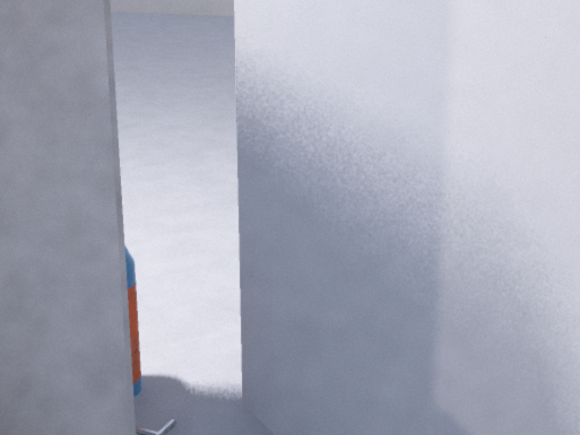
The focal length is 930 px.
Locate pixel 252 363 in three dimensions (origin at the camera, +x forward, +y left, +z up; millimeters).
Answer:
(895, 36, -140)

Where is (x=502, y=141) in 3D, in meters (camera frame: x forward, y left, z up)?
(0.537, -0.121, 0.043)

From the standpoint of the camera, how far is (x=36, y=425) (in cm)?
67.4

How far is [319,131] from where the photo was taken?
717 mm

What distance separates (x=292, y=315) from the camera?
0.806 meters

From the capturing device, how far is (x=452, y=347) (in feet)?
2.000

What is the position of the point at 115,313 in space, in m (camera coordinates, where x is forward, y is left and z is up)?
(0.677, 0.127, -0.070)

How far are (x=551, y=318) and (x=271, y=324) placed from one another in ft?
1.181

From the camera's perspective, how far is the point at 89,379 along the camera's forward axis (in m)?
0.682

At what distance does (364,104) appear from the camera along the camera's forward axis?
656 mm

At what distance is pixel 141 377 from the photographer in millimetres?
982

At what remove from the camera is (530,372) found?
0.547m

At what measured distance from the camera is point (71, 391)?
0.679m
